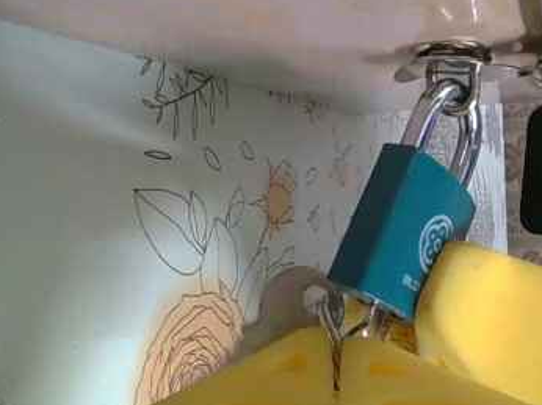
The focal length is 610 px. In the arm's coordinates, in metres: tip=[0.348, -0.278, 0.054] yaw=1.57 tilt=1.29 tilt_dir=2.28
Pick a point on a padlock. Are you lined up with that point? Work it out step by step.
Padlock: at (406, 227)
Where the gripper would land, going straight down: (134, 356)
Error right in the image ≈ 0.000 m
Error up in the image ≈ 0.021 m
Image right, in the arm's axes = (cos(yaw), sin(yaw)) = (cos(1.57), sin(1.57)) = (0.001, 1.000)
Image up, in the arm's axes = (-sin(yaw), cos(yaw)) = (-1.000, 0.001)
Move = error right × image right + error up × image up = 0.000 × (0.001, 1.000) + 0.021 × (-1.000, 0.001) = (-0.021, 0.000) m
Target = tip + move = (0.348, -0.278) + (-0.021, 0.000) = (0.327, -0.278) m
Distance to move = √((-0.021)² + 0.000²) = 0.021 m
Lined up (within 0.02 m)? 0.021 ≥ 0.02, so no
